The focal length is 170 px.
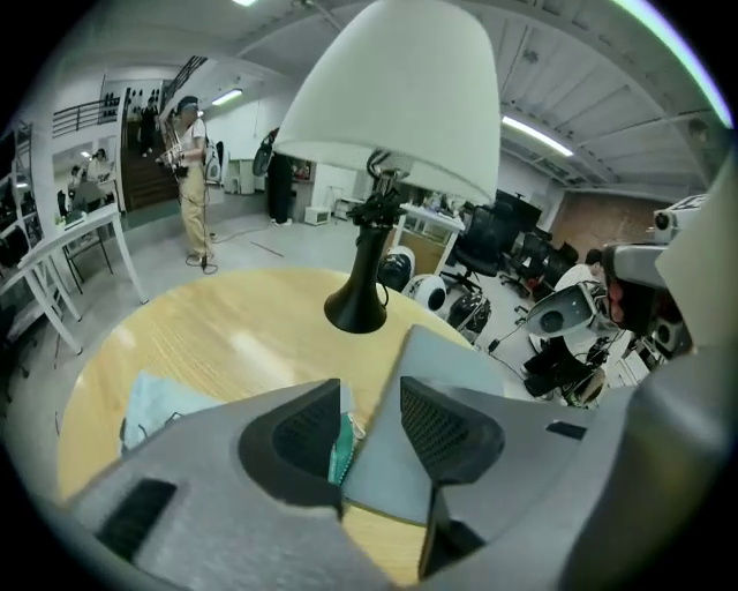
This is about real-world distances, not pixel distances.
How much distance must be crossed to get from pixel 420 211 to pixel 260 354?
1.696m

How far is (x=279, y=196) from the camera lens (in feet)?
7.329

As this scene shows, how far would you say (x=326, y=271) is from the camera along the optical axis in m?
0.352

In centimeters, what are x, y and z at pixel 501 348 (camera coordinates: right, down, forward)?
(130.4, 53.8, 144.7)

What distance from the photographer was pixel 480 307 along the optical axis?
1.132 metres

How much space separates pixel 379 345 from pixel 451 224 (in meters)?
1.493

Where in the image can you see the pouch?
(164, 404)

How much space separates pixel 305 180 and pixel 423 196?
195.9 cm

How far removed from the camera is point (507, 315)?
75.04 inches

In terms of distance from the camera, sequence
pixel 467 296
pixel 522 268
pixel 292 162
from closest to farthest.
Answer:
1. pixel 467 296
2. pixel 292 162
3. pixel 522 268

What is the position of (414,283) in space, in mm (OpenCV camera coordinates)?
(347, -80, 1309)

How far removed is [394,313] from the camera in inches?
11.83

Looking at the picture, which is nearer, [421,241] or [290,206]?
[421,241]

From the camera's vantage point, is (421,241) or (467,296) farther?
(421,241)

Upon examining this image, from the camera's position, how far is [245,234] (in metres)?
2.062

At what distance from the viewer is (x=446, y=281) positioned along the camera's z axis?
2.216m

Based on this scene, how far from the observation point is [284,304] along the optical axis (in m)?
0.257

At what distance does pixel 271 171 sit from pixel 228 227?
1.070 m
